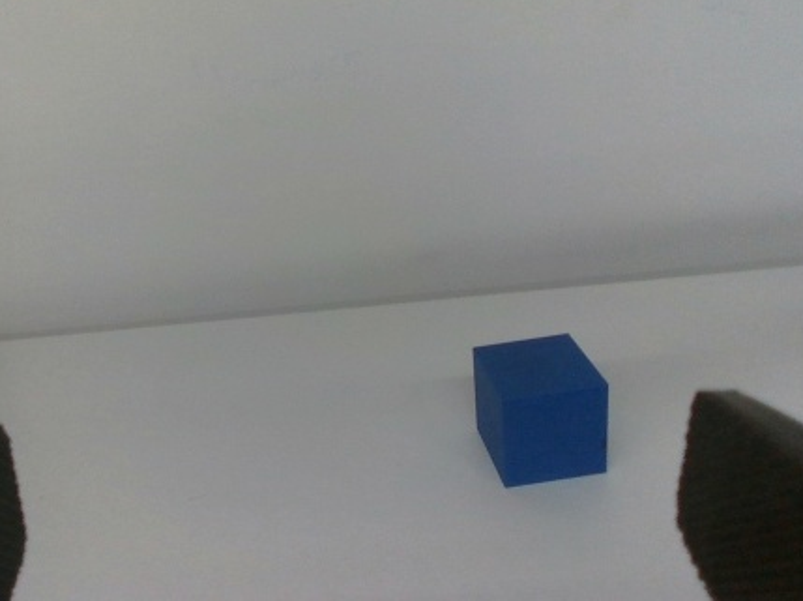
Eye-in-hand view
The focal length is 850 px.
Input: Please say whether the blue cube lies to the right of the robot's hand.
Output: Yes.
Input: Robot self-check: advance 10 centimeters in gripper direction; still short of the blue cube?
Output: Yes.
